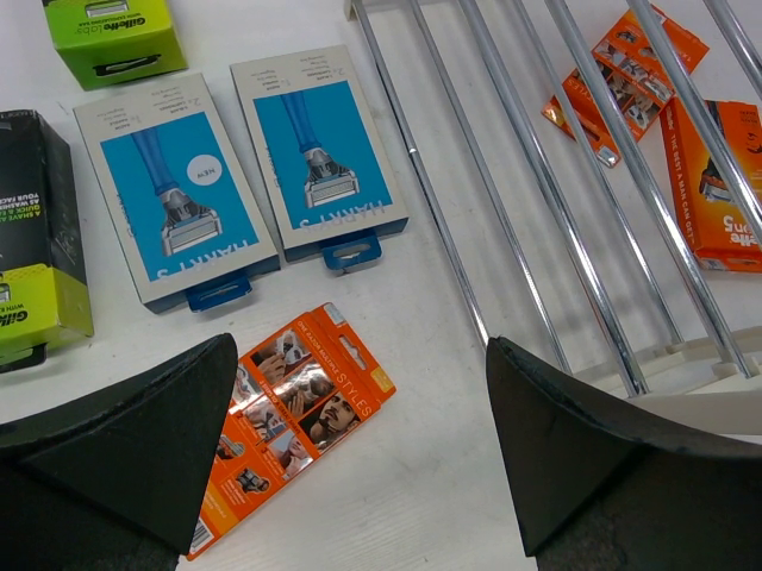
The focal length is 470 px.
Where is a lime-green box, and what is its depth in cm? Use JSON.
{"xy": [112, 42], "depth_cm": 39.6}
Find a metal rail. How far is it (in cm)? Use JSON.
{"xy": [454, 98], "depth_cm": 47.6}
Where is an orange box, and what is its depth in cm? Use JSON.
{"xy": [718, 234], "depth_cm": 45.5}
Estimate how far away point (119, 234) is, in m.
0.368
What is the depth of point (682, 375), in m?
0.435
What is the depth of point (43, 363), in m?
0.368
